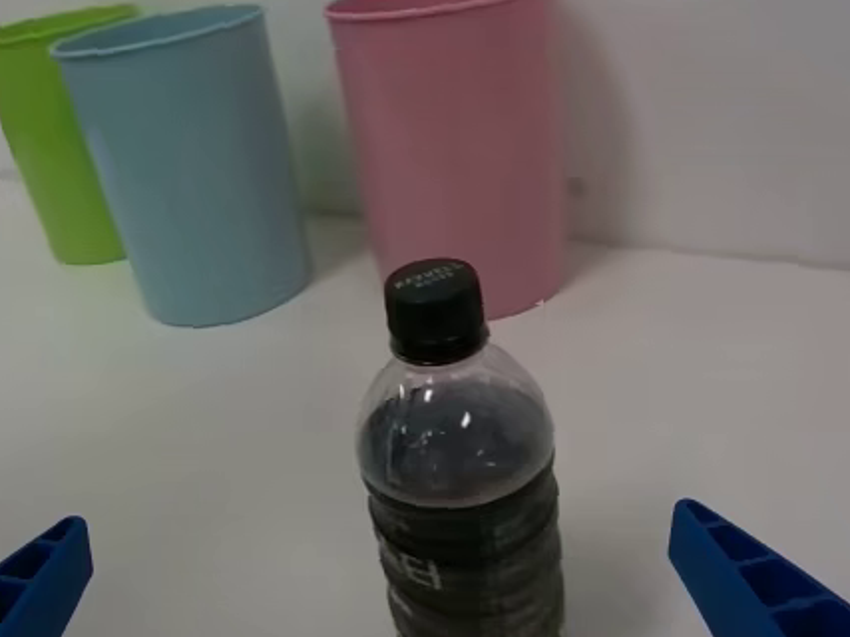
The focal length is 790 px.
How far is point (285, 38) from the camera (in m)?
0.72
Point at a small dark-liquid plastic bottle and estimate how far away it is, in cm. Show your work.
Pixel: (460, 500)
Edge pixels: (366, 499), (557, 483)
Span in pixels = √((557 - 366)² + (499 - 483)²) = 192 px
True span ≈ 6.5 cm
Depth = focal length · true span / span in pixels = 790 · 6.5 / 192 = 26.7 cm
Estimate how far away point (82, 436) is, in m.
0.52
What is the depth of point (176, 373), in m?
0.57
